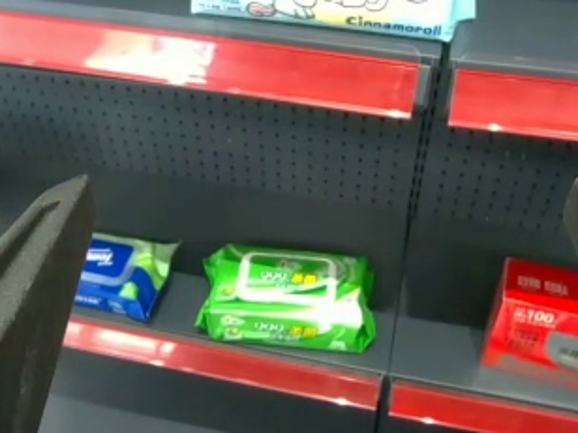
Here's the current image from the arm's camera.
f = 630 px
- Roughly where is the green wipes pack relative to the camera, in mm? Use x right, y forward, z up for the axes and give x, y, z.
= (0, 705, -81)
